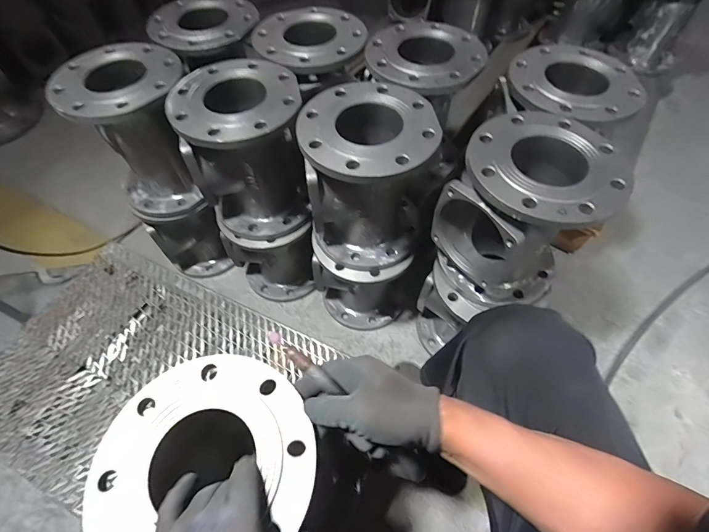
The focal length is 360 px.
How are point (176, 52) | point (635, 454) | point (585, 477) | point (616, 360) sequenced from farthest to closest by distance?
point (616, 360), point (176, 52), point (635, 454), point (585, 477)

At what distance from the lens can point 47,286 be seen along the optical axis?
3.163 ft

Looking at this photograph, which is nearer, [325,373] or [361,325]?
[325,373]

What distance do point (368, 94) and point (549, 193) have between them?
314mm

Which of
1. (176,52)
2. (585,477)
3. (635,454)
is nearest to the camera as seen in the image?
(585,477)

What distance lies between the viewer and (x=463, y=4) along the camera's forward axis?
1.210 metres

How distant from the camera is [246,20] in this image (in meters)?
0.731

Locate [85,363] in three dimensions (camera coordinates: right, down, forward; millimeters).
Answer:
(-488, 176, 661)

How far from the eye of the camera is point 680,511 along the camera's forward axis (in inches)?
10.61

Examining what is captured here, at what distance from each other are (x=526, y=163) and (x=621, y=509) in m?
0.476

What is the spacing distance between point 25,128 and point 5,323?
2.998 ft

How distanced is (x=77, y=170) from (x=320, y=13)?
0.948 meters

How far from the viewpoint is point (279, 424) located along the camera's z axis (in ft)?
1.214

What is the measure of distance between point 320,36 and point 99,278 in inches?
25.78

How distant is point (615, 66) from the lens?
628 mm

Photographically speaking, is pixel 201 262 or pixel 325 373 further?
pixel 201 262

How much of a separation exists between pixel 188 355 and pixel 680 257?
127.0cm

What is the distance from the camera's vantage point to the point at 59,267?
3.246 ft

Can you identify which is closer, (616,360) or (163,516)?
(163,516)

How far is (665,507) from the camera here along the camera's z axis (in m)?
0.273

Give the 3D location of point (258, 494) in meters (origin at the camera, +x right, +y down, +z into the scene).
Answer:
(-0.086, 0.204, 0.327)

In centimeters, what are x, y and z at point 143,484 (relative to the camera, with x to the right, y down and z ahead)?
(-20.0, 20.7, 34.6)

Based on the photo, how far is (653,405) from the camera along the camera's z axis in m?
0.803
